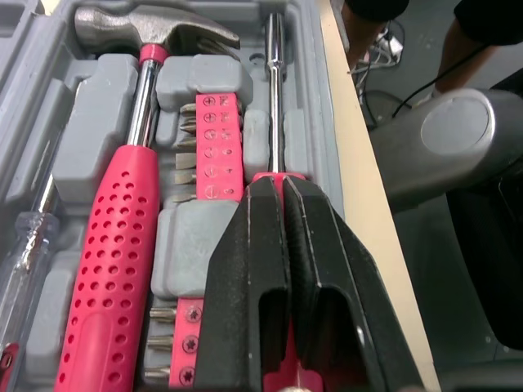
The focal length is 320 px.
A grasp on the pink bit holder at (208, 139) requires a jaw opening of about 1.6 centimetres.
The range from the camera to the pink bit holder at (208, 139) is 11.7 centimetres.
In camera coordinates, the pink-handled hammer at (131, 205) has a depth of 10.3 centimetres.
